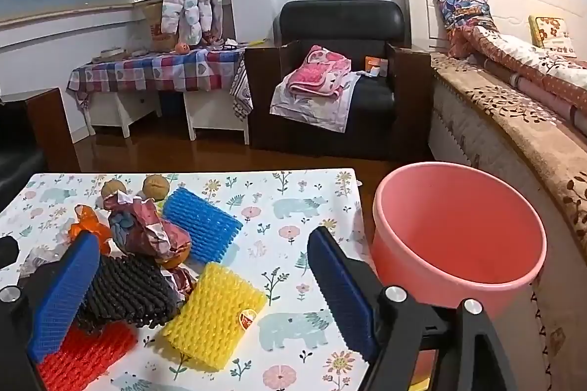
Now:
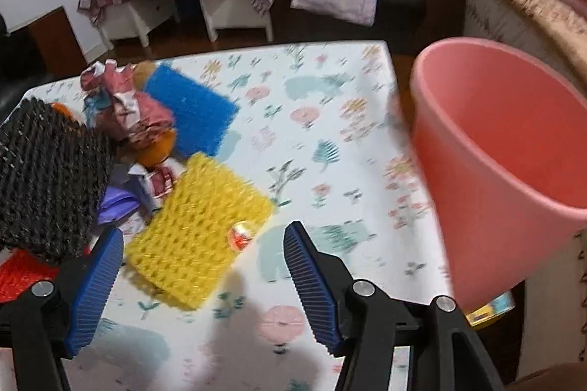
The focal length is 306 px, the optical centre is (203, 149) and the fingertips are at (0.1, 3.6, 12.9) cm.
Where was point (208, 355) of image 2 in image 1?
out of view
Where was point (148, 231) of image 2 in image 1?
[179, 318]
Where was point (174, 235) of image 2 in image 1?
[199, 320]
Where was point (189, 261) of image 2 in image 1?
[211, 337]
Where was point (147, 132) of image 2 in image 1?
[175, 253]
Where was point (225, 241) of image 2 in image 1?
[236, 323]
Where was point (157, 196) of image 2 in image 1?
[179, 291]
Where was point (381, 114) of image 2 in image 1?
[348, 231]
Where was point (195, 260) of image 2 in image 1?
[216, 336]
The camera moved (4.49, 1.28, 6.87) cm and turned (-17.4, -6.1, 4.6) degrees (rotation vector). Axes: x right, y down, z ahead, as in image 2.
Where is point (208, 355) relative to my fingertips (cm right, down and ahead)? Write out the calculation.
Match in image 1: out of view, so can't triangulate
Depth by eye ≈ 12.6 cm
Right of the camera ≈ 0.2 cm
Down from the camera ≈ 10.2 cm
From the fingertips = (right, down, depth) - fingertips = (0.2, 10.2, 12.6) - (0.1, 3.6, 12.9) = (0.1, 6.6, -0.3) cm
Between the fingers? no
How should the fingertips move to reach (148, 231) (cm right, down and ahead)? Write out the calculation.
Match in image 1: (179, 318)
Lens distortion: large, but it mostly cancels out here
With the camera's turn undone = (179, 318) rotated by (17.4, 6.1, -4.6) degrees = (221, 211)
Parallax in x = 221 - 148 = 73 px
Pixels from centre = 221 - 203 = 18 px
Depth = (focal length × move right - pixels from centre × move ahead) / parallax = (306 × 4.49 - 18 × 6.87) / 73 = (1373.94 - 123.66) / 73 = 1250.28 / 73 = 17.1 cm
Right of the camera ≈ -3.2 cm
Down from the camera ≈ 4.7 cm
From the fingertips = (right, down, depth) - fingertips = (-3.2, 4.7, 17.1) - (0.1, 3.6, 12.9) = (-3.3, 1.1, 4.2) cm
Between the fingers? no
